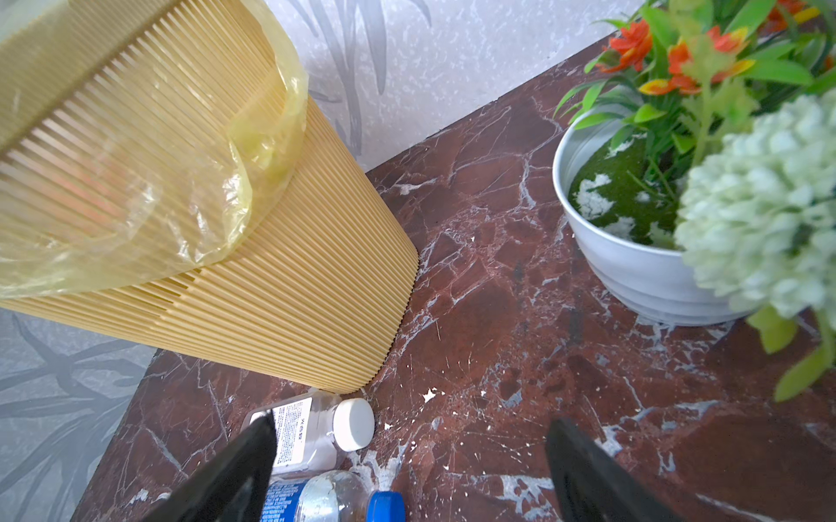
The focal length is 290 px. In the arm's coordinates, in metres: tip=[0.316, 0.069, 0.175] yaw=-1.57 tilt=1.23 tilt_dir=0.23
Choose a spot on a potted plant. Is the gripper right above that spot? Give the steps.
Potted plant: pixel (651, 151)
Spot straight below the gripper: (531, 479)
Offset right in the picture ~ 0.121 m
Offset up in the picture ~ 0.116 m
Picture right, in the arm's axes = (cos(yaw), sin(yaw)) = (cos(-1.57), sin(-1.57)) = (0.001, -1.000)
Picture up, in the arm's axes = (-sin(yaw), cos(yaw)) = (1.000, 0.001)
Move = offset right * picture right + offset up * picture up = 0.121 * (0.001, -1.000) + 0.116 * (1.000, 0.001) = (0.116, -0.121) m
Goal = tip + move = (0.316, 0.069) + (0.116, -0.121) = (0.432, -0.052) m
Distance to move = sqrt(0.116**2 + (-0.121)**2) = 0.168 m
Lined up (within 0.02 m)? 0.168 >= 0.02, so no
